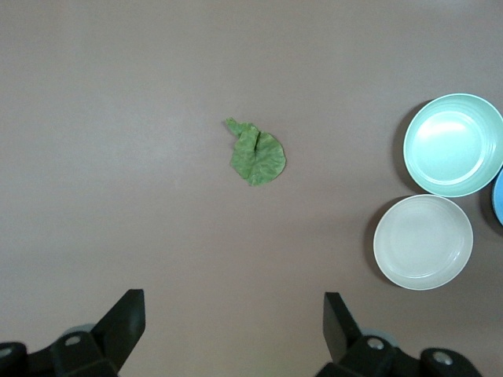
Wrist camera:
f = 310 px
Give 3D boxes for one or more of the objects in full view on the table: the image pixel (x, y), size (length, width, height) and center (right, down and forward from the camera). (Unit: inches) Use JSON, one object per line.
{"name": "green leaf", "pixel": [258, 158], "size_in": [5.2, 4.1, 0.7], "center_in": [0.5, -2.8, 23.8]}

